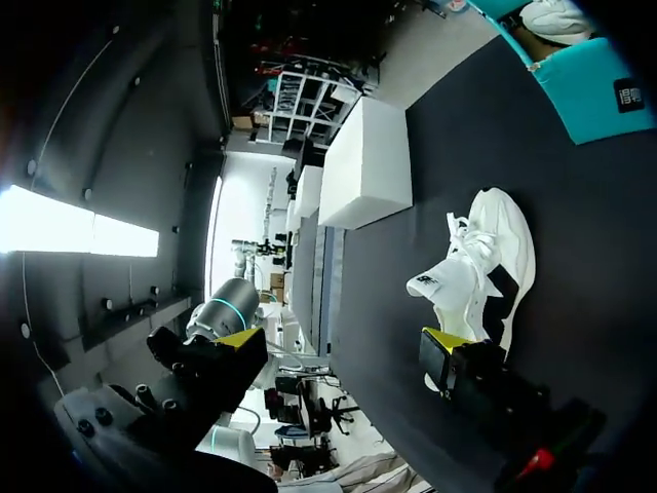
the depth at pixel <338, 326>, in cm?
93.8 centimetres

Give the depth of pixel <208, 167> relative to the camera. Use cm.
397.1 centimetres

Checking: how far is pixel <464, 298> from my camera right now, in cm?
20.8 centimetres

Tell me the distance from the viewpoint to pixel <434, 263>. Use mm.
412 millimetres

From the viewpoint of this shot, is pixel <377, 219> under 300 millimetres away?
no

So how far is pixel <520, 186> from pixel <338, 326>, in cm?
87.9 centimetres

